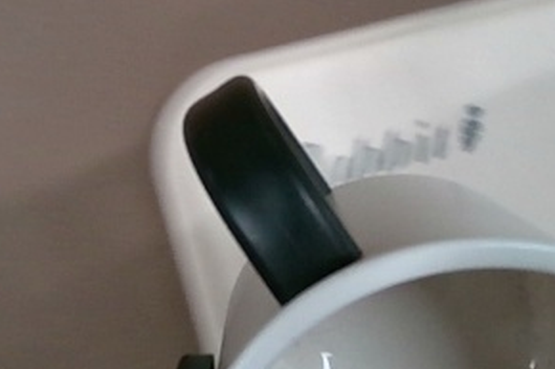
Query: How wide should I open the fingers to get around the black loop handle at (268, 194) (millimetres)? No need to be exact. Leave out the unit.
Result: 17
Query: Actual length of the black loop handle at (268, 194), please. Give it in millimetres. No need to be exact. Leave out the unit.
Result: 35
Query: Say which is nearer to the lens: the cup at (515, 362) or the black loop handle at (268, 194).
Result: black loop handle
